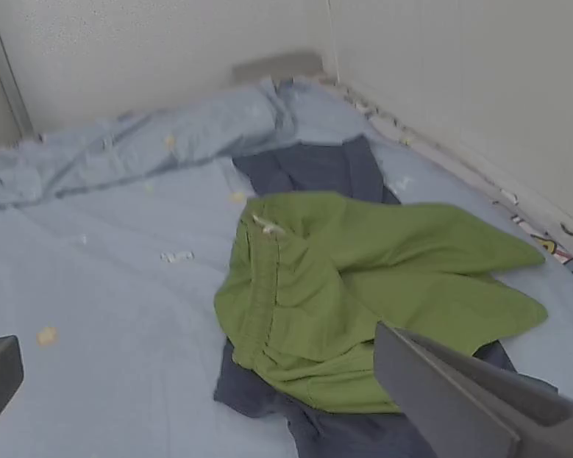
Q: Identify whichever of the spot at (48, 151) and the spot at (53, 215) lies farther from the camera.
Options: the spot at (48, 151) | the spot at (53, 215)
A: the spot at (48, 151)
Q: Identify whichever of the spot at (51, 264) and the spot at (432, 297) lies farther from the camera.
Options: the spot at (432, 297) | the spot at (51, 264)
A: the spot at (51, 264)
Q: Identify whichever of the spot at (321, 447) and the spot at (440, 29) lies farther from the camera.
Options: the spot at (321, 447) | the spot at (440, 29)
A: the spot at (440, 29)
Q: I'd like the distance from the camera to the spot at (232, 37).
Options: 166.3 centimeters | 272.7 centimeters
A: 166.3 centimeters
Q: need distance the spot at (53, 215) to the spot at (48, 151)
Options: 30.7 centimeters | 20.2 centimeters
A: 30.7 centimeters
